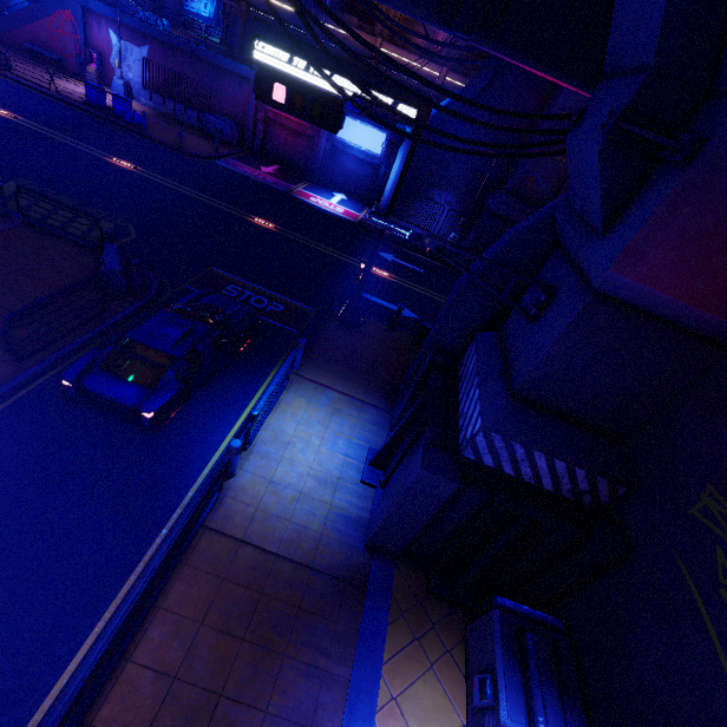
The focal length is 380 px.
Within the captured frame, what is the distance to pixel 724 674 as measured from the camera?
14.8ft

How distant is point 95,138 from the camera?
20012 millimetres

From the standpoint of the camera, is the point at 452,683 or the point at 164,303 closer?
the point at 452,683

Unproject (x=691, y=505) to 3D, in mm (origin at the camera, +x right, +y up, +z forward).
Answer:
(4952, -2154, 5706)

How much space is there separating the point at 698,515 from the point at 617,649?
2461 mm

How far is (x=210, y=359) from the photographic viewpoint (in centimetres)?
899

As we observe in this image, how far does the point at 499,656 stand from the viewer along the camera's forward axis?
5844 millimetres

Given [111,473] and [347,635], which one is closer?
[347,635]

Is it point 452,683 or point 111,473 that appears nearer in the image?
point 452,683

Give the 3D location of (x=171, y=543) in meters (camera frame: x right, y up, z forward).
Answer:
(-2.82, -2.65, 5.52)

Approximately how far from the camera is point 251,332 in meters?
10.9

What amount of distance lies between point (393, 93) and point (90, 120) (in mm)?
21308

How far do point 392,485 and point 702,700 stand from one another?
5.25m

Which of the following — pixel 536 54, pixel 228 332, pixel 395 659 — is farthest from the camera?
pixel 228 332

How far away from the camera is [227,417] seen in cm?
933

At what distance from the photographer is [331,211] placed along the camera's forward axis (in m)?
23.9

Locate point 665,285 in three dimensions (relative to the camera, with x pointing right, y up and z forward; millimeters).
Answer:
(3490, 906, 4391)

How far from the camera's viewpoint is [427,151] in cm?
2424

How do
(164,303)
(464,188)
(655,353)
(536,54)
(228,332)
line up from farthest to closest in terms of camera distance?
(464,188) > (164,303) > (228,332) > (536,54) > (655,353)

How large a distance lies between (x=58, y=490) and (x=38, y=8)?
36044mm

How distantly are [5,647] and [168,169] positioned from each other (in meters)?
21.4

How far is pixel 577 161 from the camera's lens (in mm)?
5248

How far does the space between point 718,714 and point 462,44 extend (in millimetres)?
35268
